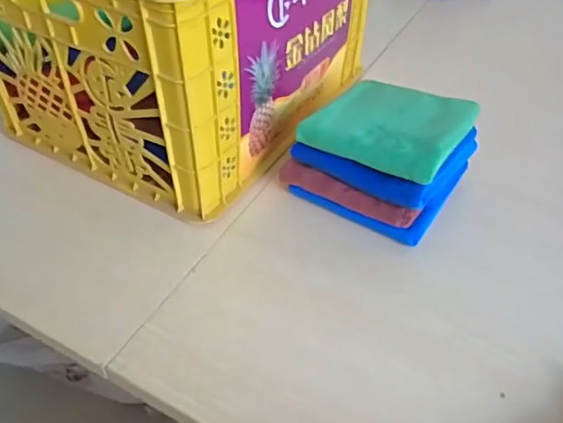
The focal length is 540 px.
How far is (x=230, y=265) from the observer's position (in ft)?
2.017

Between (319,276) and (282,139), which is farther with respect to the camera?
(282,139)

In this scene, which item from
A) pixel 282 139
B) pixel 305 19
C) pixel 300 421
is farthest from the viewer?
pixel 282 139

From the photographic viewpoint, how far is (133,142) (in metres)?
0.644

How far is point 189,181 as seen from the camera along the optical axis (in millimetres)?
630

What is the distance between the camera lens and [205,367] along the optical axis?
1.713 ft

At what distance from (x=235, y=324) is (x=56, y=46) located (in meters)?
0.370

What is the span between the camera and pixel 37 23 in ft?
1.972

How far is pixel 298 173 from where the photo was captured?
67.2 cm

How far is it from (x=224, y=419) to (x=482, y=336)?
26.5 centimetres

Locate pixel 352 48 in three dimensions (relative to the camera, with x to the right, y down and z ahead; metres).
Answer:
(0.118, -0.271, 0.883)

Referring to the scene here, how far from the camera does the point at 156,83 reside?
545mm

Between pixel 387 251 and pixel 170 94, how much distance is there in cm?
29.4

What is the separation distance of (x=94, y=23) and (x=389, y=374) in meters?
0.455

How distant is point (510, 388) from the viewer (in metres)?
0.506

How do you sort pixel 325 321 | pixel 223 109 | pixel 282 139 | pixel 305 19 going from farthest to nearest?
1. pixel 282 139
2. pixel 305 19
3. pixel 223 109
4. pixel 325 321

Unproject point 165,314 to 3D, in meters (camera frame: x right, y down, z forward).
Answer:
(-0.119, 0.104, 0.563)

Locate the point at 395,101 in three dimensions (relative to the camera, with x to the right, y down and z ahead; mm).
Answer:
(143, -138, 667)

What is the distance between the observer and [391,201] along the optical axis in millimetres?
606

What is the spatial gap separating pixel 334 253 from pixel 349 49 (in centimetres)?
41.1

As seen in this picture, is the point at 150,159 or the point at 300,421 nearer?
the point at 300,421

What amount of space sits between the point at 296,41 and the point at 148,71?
0.216 meters

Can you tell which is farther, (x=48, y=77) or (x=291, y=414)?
(x=48, y=77)
